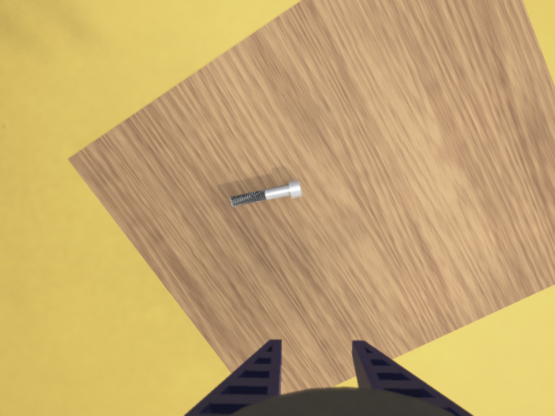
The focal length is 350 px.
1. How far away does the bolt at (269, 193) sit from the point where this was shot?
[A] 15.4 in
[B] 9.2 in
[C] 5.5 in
B
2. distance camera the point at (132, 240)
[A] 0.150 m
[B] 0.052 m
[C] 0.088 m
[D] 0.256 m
D
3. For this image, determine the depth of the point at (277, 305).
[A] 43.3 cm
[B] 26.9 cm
B
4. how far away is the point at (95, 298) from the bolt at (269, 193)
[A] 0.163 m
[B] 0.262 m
A
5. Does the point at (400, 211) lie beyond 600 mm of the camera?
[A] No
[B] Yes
A
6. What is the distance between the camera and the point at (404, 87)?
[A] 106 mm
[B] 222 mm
B
